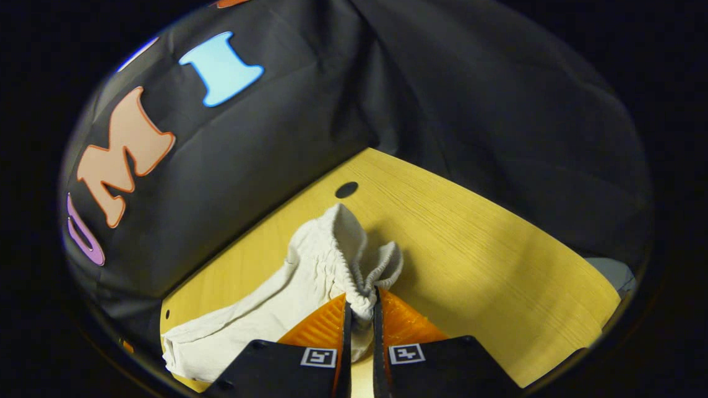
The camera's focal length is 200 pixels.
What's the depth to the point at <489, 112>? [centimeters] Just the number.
36.5
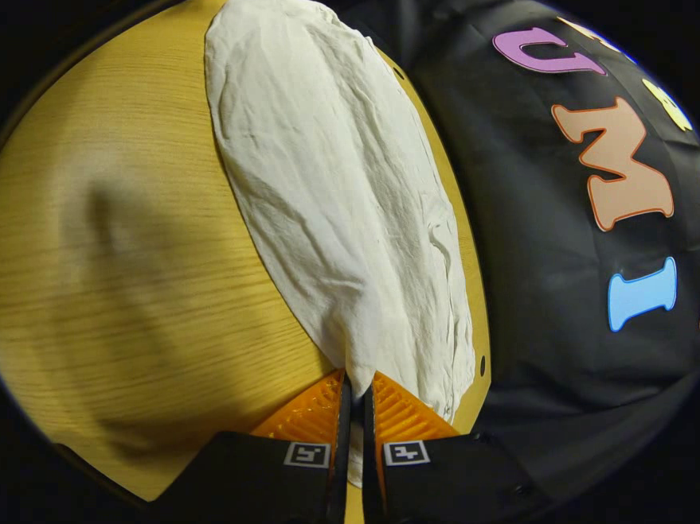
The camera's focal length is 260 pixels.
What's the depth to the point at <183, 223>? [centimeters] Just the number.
8.8
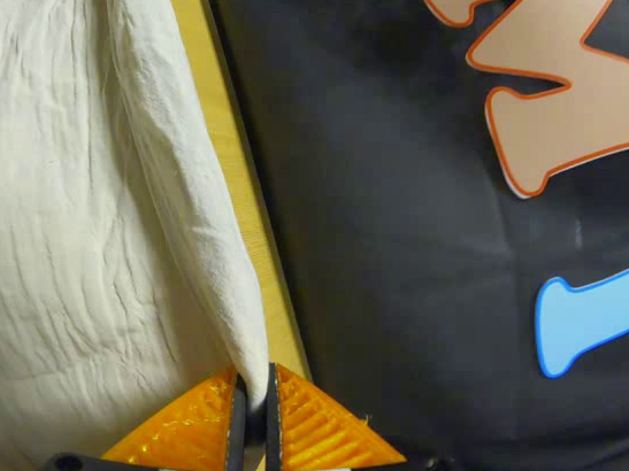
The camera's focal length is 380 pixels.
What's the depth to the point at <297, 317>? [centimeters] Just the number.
56.3
